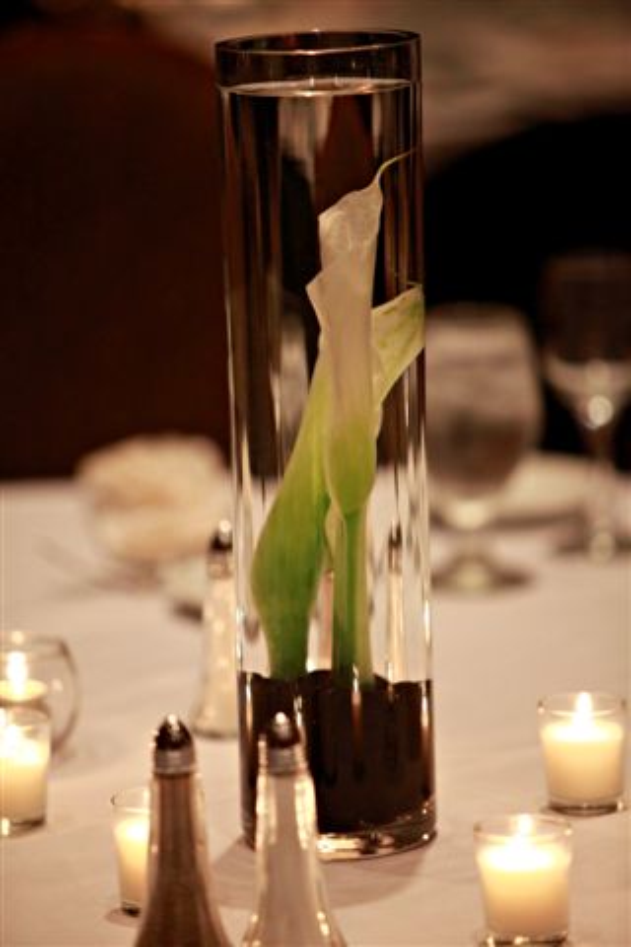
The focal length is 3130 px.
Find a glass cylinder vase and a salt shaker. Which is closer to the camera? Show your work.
Glass cylinder vase: at (328, 423), depth: about 149.2 cm
Salt shaker: at (217, 644), depth: about 176.9 cm
Depths: 149.2 < 176.9
Answer: glass cylinder vase
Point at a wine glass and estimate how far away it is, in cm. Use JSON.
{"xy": [478, 429], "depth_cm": 204.3}
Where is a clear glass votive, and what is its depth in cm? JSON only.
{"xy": [133, 845], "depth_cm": 145.1}
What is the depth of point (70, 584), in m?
2.112
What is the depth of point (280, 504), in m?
1.507
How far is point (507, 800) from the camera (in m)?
1.610
